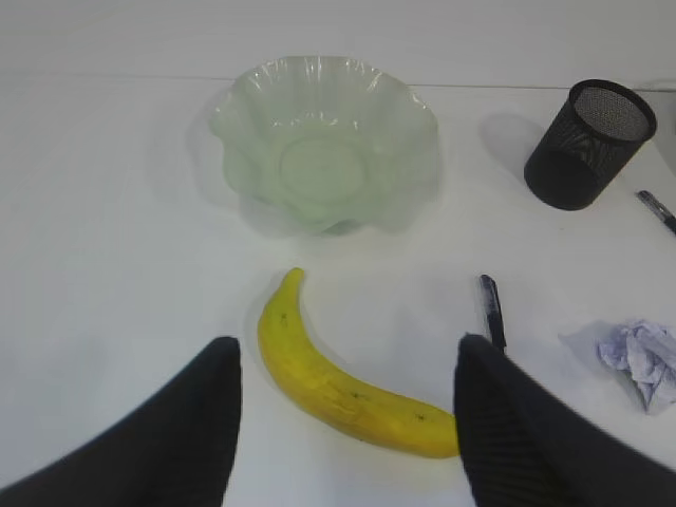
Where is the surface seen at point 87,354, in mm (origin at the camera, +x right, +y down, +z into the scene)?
(-192, 90, 399)

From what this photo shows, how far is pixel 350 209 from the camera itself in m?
0.503

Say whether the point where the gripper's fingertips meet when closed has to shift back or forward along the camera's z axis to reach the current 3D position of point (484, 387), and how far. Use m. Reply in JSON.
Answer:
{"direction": "back", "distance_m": 0.023}

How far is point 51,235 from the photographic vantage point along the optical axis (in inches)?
17.66

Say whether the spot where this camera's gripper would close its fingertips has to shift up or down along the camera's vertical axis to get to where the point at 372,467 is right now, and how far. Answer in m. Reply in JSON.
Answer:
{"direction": "down", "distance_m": 0.138}

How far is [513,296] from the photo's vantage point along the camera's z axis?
0.480 metres

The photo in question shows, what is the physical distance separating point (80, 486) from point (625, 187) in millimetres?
622

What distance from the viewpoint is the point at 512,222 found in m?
0.527

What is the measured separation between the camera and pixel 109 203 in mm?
474

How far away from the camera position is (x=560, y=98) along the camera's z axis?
2.100 ft

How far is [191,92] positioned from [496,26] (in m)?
0.416

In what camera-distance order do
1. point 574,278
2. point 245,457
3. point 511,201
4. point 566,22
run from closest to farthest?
point 245,457
point 574,278
point 511,201
point 566,22

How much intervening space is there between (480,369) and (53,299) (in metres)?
0.408

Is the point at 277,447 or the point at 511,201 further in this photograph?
the point at 511,201

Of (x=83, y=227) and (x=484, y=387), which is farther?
(x=83, y=227)

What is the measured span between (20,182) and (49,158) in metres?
0.034

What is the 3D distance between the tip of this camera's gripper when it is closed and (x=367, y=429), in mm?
268

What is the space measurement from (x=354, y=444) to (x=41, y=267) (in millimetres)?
290

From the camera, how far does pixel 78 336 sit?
0.405 meters

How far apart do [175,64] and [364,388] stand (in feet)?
1.370

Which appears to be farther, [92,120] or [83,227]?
[92,120]

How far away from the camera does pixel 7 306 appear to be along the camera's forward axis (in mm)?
409

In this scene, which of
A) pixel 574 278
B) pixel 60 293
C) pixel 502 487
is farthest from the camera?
pixel 574 278

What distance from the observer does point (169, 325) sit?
1.377 ft

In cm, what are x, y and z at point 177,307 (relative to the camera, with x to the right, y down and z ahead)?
(-13.2, 5.9, 42.9)

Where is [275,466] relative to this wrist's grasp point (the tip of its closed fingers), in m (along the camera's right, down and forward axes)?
(-0.048, 0.134, 0.254)

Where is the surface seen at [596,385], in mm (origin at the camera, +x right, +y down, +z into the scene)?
(218, 126, 444)
